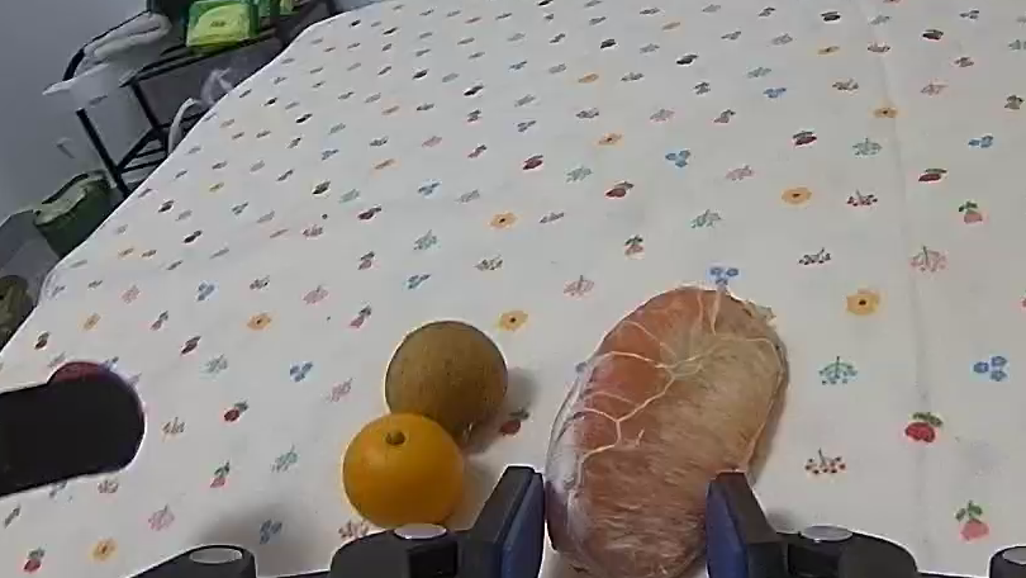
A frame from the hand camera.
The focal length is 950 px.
If you flipped this picture across its vertical axis, on which side of the yellow fruit at column 403, row 467 would the peeled pomelo segment at column 678, row 392 be: left or right?
left

Which side of the peeled pomelo segment at column 678, row 392, left or right in the image, would need padding to protect it from a sideways knock against the yellow fruit at column 403, row 467?
left

